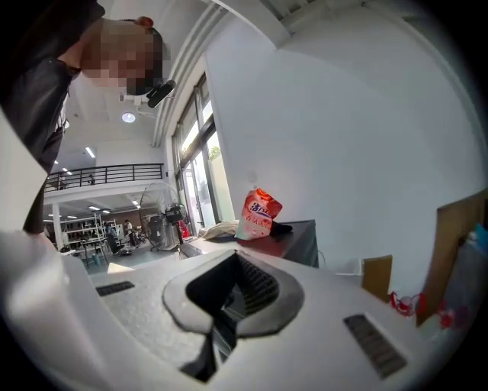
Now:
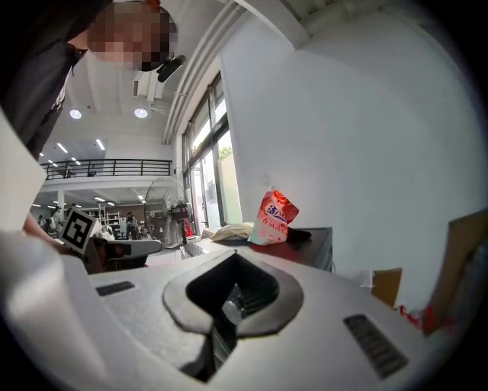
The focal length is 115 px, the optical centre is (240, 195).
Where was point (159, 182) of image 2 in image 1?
[152, 187]
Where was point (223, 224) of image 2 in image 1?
[216, 223]
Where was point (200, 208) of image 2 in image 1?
[194, 208]
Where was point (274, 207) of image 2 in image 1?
[257, 204]
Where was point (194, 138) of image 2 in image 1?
[183, 140]
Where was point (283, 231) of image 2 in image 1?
[266, 225]
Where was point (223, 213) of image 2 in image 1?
[217, 212]
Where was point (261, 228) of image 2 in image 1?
[245, 225]
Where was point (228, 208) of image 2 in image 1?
[221, 207]
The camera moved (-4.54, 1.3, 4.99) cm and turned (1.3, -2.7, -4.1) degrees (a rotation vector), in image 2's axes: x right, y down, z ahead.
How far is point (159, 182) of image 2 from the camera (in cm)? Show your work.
Match in image 1: (152, 187)
Lens distortion: too large to triangulate
Depth ≈ 94.5 cm
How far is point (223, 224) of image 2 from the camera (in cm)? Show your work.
Match in image 1: (216, 223)
Lens distortion: small
Without the rotation = (216, 223) rotated by (-1.3, 2.7, 4.1) degrees = (219, 224)
Parallax in x = 219 - 223 = -4 px, too small to triangulate
Depth ≈ 217.0 cm
